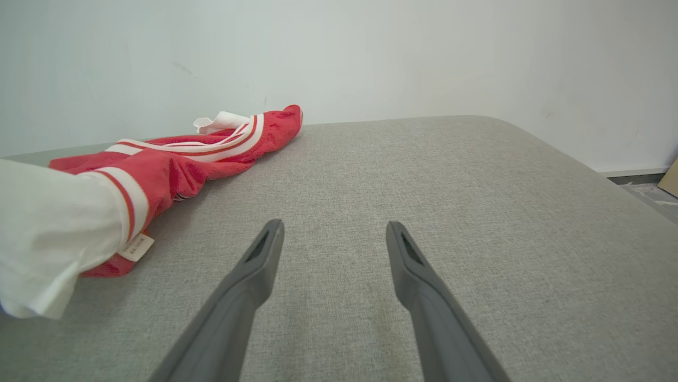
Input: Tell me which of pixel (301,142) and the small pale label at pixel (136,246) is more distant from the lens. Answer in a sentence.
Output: Between pixel (301,142) and the small pale label at pixel (136,246), the greater distance from the camera belongs to pixel (301,142).
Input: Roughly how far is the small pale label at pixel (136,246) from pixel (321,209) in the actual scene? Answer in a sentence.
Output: Measured in 3D, the distance from the small pale label at pixel (136,246) to pixel (321,209) is 13.9 cm.
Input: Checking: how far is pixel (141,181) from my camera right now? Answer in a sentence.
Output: The distance from the camera to pixel (141,181) is 17.6 cm.
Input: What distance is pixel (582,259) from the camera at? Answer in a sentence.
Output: Pixel (582,259) sits 18.2 cm from the camera.
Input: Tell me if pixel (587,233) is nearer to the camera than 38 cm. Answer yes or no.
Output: Yes
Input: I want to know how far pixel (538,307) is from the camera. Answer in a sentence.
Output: The estimated depth of pixel (538,307) from the camera is 15.5 cm.
